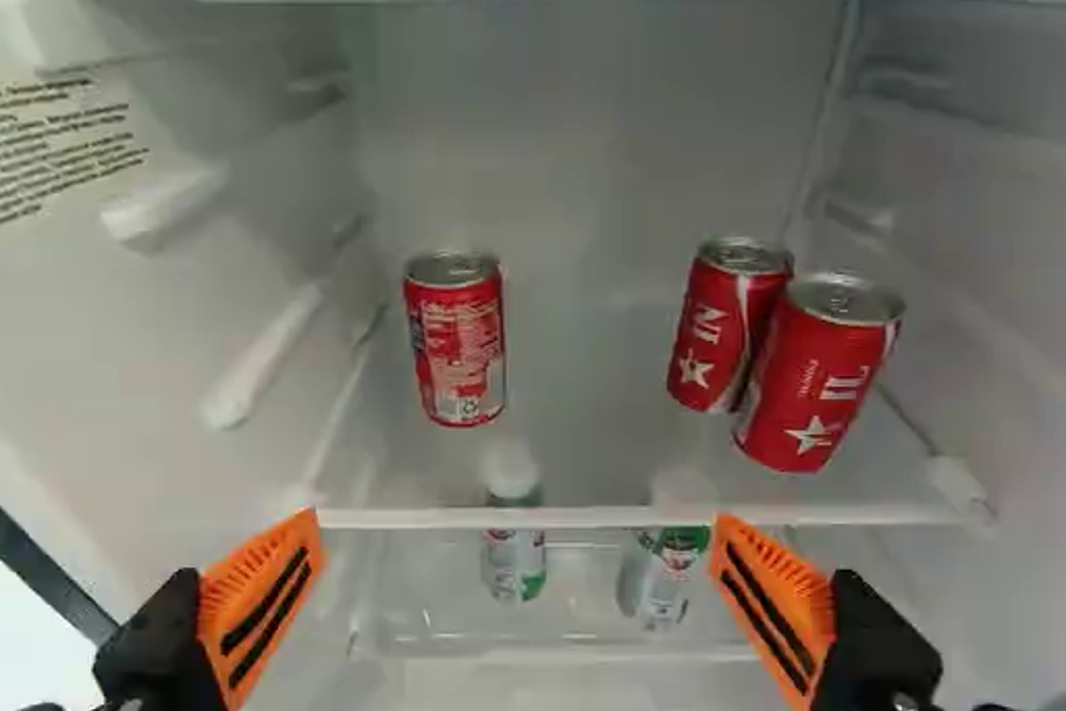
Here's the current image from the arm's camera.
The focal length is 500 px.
- the red drink can located at (x=449, y=292) width (real): 2 inches.
- distance from camera to the fridge: 7 inches.
- the red drink can located at (x=449, y=292) size along longest axis: 4 inches.
- straight-line distance the fridge located at (x=150, y=142) to the red drink can located at (x=449, y=292): 5 inches.
